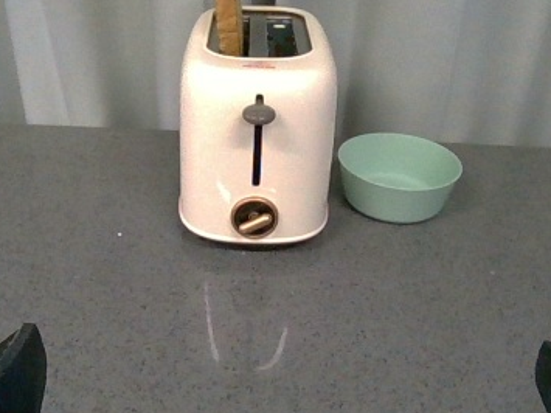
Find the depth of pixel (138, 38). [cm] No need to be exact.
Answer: 72 centimetres
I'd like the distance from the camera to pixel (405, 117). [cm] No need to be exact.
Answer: 75 centimetres
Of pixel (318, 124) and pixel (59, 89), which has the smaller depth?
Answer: pixel (318, 124)
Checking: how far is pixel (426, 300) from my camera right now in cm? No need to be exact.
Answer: 51 centimetres
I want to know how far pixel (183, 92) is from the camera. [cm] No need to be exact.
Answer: 48 centimetres
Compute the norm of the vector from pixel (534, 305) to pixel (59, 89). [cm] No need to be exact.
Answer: 55 centimetres
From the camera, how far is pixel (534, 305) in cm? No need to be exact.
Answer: 51 centimetres
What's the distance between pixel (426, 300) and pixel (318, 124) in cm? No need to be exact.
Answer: 17 centimetres
